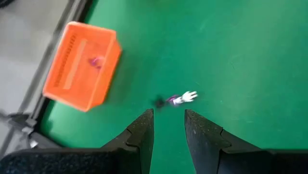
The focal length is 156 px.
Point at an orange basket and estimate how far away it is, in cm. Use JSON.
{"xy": [82, 65], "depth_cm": 34.9}
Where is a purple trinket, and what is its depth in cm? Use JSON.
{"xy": [96, 61], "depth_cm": 34.2}
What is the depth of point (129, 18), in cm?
34.1
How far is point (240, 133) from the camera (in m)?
0.261
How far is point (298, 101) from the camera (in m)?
0.247
